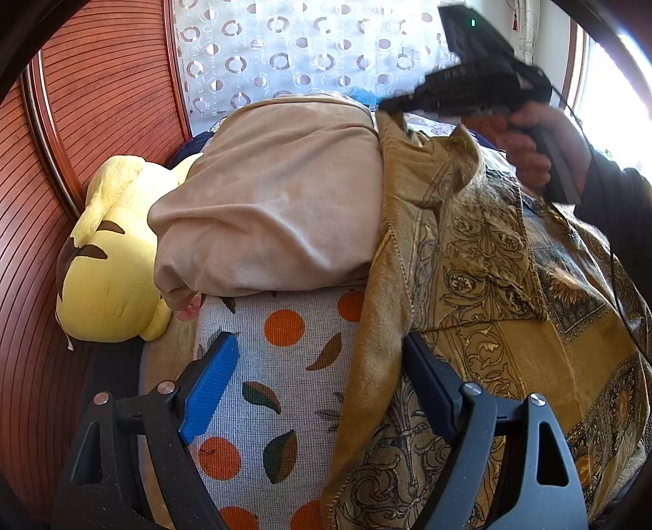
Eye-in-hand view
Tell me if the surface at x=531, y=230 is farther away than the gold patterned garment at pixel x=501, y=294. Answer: yes
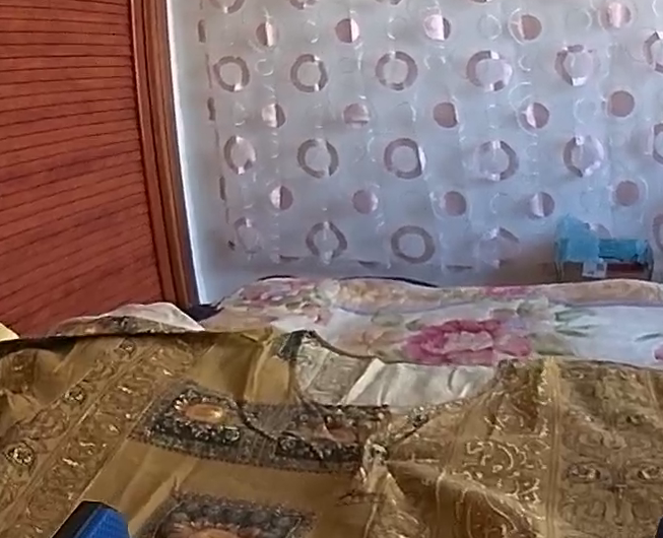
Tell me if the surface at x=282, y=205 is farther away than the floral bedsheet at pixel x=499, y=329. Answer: yes
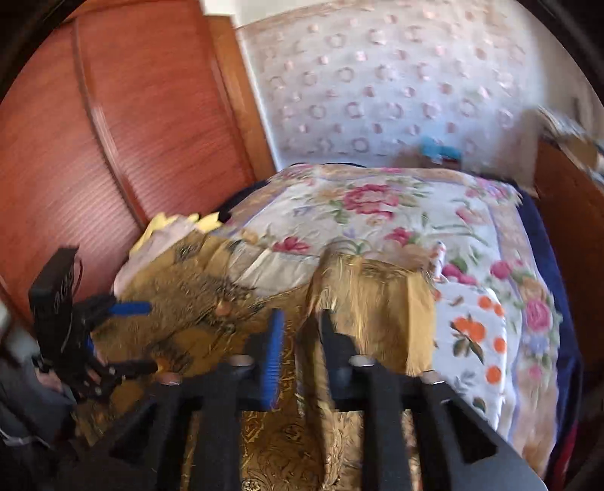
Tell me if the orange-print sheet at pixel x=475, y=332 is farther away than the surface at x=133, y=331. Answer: no
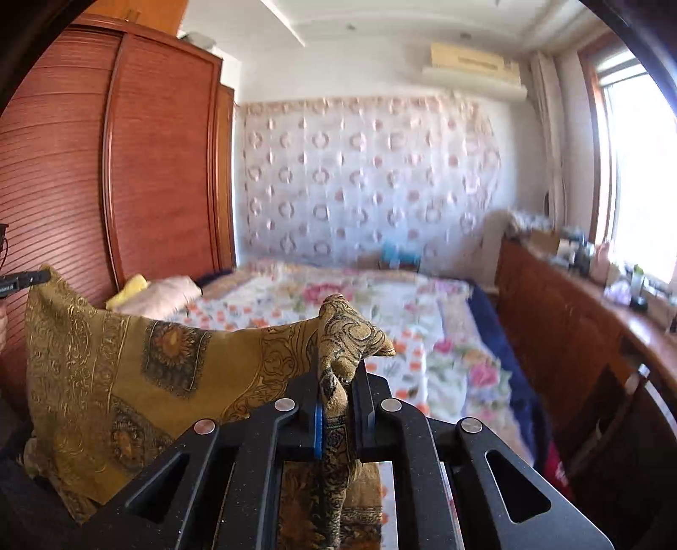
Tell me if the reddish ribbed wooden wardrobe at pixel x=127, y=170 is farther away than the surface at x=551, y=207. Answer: no
